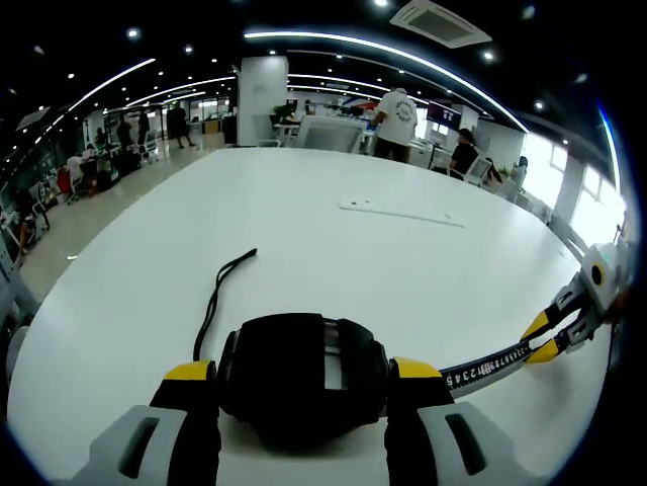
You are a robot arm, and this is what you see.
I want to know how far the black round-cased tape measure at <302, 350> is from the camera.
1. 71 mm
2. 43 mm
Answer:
1
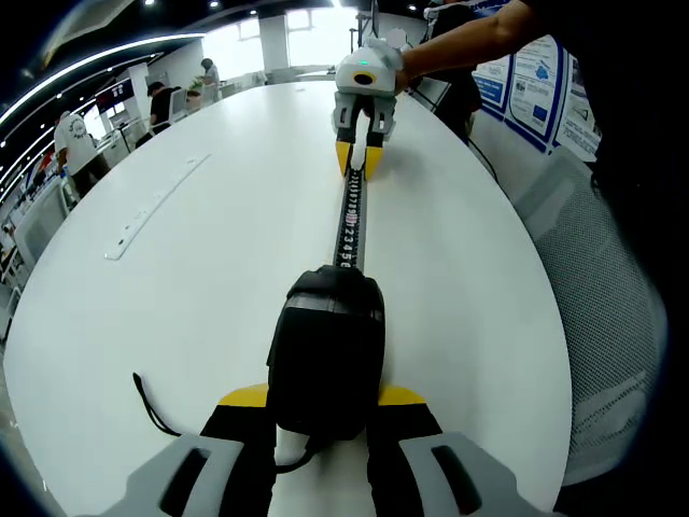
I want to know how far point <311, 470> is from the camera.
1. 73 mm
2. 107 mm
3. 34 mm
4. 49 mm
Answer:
2
